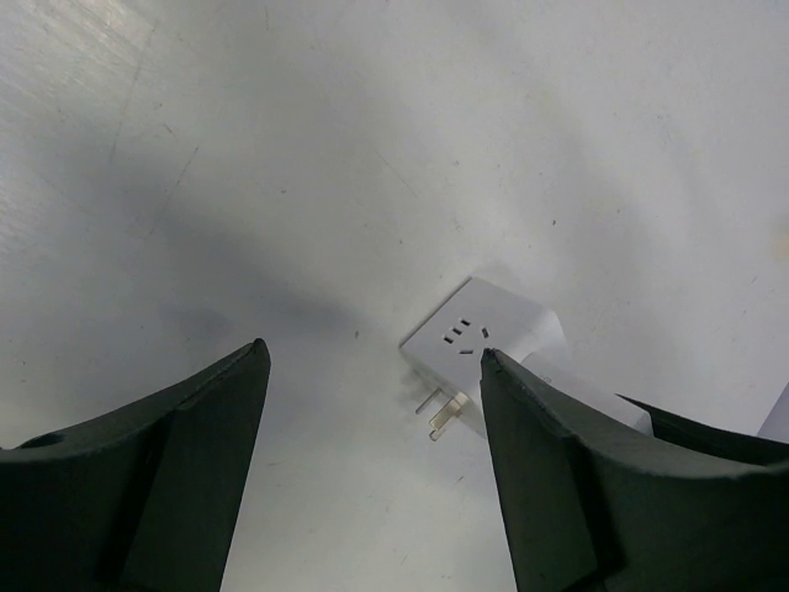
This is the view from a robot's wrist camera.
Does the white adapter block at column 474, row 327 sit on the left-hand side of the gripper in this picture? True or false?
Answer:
false
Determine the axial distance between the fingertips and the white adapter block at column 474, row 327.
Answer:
63 mm
